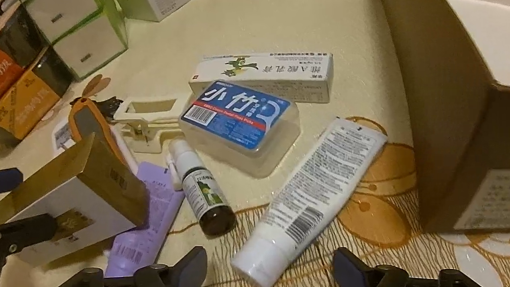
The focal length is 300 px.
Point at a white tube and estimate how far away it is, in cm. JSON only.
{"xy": [325, 179], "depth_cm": 19.3}
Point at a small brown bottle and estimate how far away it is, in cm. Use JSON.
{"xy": [213, 212], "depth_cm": 18.5}
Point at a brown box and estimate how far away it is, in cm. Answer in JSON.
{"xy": [490, 21], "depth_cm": 26.0}
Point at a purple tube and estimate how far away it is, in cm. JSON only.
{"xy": [135, 250], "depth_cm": 18.3}
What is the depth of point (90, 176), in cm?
14.9
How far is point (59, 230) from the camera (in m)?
0.17
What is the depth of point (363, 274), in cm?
9.7
